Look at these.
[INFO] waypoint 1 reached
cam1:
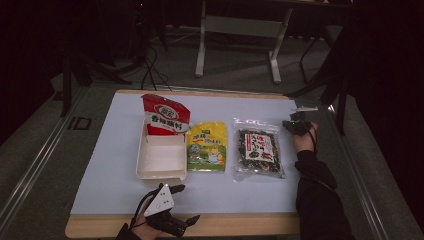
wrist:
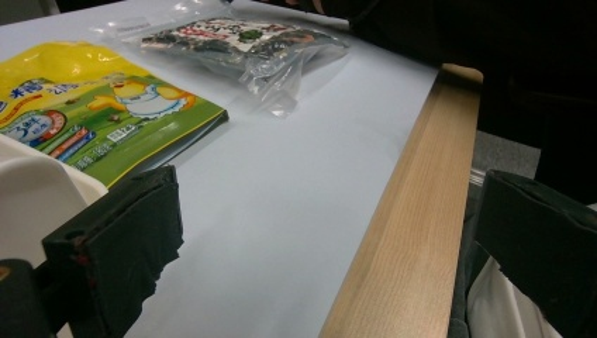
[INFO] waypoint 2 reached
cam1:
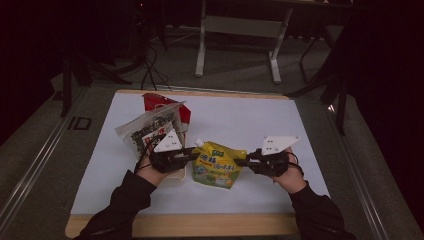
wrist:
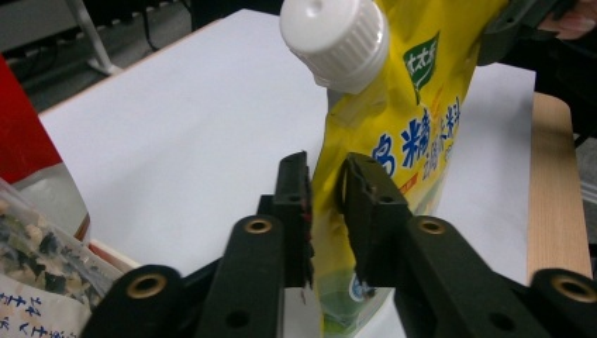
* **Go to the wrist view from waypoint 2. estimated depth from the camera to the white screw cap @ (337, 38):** 0.079 m.
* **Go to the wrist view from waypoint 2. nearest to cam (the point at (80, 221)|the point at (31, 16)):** The point at (80, 221).
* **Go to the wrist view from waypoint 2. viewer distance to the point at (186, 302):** 0.060 m.
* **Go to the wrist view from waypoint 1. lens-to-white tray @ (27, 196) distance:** 0.077 m.
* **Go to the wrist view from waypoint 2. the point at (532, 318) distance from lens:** 0.048 m.
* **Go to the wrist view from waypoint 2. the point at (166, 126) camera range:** 0.336 m.
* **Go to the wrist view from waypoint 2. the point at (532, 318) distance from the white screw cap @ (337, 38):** 0.071 m.
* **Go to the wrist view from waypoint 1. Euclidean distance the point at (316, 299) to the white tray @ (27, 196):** 0.120 m.
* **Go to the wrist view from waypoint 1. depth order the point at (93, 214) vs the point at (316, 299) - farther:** The point at (316, 299).
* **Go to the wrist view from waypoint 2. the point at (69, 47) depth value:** 1.809 m.
